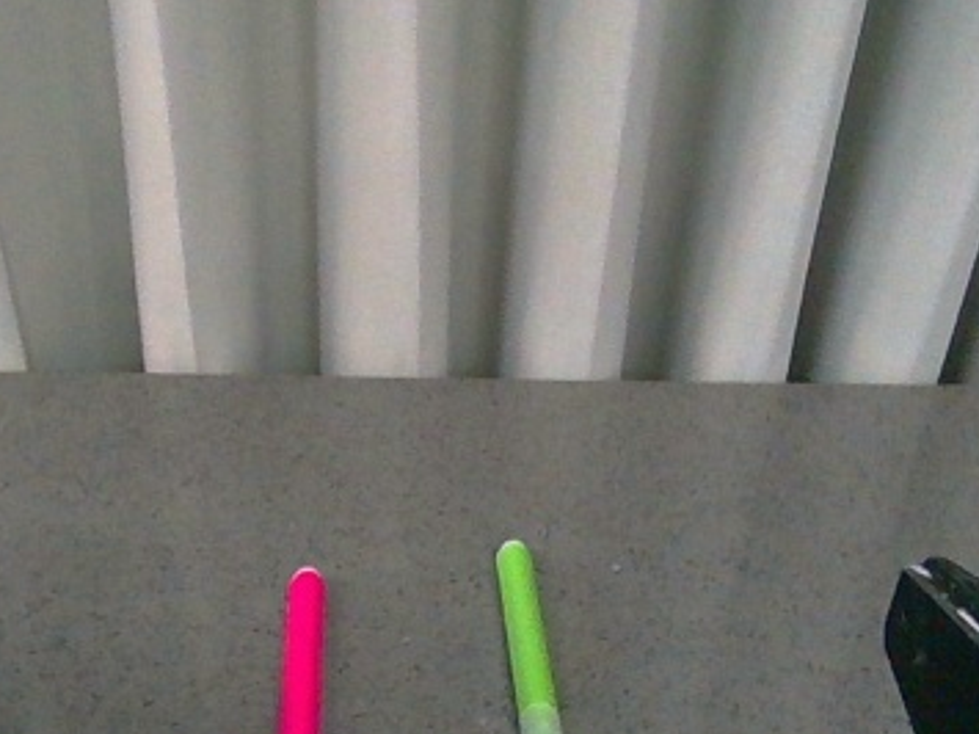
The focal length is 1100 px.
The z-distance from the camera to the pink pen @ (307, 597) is 47.0 cm.
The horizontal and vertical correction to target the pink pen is 1.8 cm left and 26.0 cm down.
